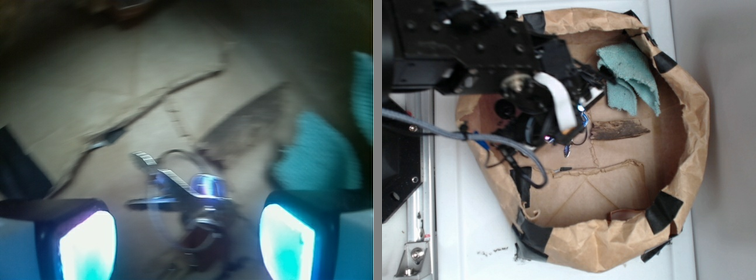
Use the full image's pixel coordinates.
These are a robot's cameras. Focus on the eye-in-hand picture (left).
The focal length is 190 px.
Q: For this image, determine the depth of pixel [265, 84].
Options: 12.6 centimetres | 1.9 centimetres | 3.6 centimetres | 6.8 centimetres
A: 12.6 centimetres
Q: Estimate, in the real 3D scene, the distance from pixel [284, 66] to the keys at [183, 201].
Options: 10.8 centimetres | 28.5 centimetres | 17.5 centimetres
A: 10.8 centimetres
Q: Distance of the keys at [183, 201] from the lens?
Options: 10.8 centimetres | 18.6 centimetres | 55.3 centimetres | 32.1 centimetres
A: 10.8 centimetres
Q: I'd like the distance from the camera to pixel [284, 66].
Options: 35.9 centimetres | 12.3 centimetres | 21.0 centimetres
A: 12.3 centimetres
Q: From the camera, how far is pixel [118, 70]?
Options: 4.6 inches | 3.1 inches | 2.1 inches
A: 4.6 inches
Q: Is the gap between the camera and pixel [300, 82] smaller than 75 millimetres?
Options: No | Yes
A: No
